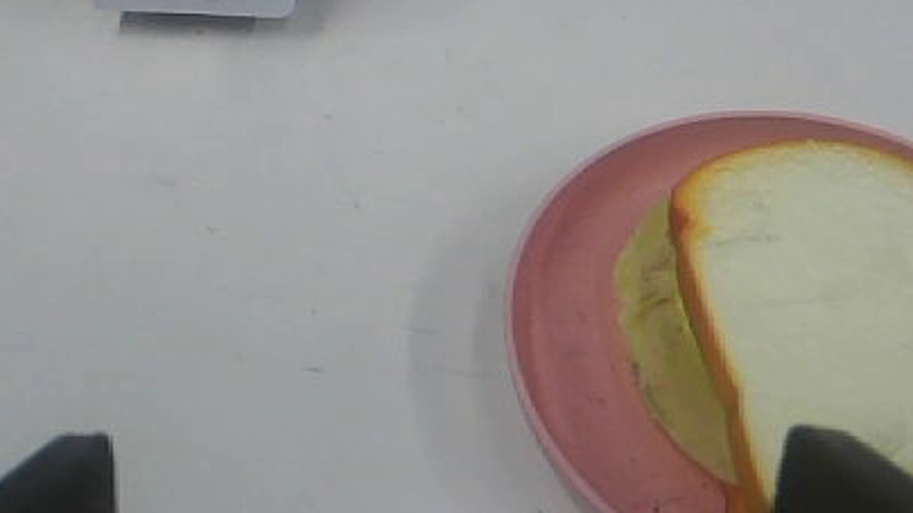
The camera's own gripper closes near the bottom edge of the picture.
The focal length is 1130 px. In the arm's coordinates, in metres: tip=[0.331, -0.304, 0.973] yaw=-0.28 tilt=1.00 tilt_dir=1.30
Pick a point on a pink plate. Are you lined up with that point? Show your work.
Pink plate: at (572, 331)
Going straight down, the gripper lands: below the picture
Offset right in the picture ≈ 0.054 m
Offset up in the picture ≈ 0.168 m
Picture right, in the arm's axes = (cos(yaw), sin(yaw)) = (cos(-0.28), sin(-0.28)) = (0.961, -0.276)
Picture up, in the arm's axes = (-sin(yaw), cos(yaw)) = (0.276, 0.961)
Move = offset right * picture right + offset up * picture up = 0.054 * (0.961, -0.276) + 0.168 * (0.276, 0.961) = (0.098, 0.147) m
New position = tip + move = (0.331, -0.304) + (0.098, 0.147) = (0.429, -0.157) m
Length of the move = sqrt(0.098^2 + 0.147^2) = 0.177 m
Lined up (within 0.02 m)? 0.177 >= 0.02, so no
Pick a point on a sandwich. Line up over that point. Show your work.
Sandwich: at (862, 322)
Going straight down, the gripper lands: below the picture
Offset right in the picture ≈ 0.140 m
Offset up in the picture ≈ 0.144 m
Picture right, in the arm's axes = (cos(yaw), sin(yaw)) = (cos(-0.28), sin(-0.28)) = (0.961, -0.276)
Picture up, in the arm's axes = (-sin(yaw), cos(yaw)) = (0.276, 0.961)
Move = offset right * picture right + offset up * picture up = 0.140 * (0.961, -0.276) + 0.144 * (0.276, 0.961) = (0.174, 0.100) m
New position = tip + move = (0.331, -0.304) + (0.174, 0.100) = (0.505, -0.204) m
Length of the move = sqrt(0.174^2 + 0.100^2) = 0.201 m
Already lined up (within 0.02 m)? 0.201 >= 0.02, so no
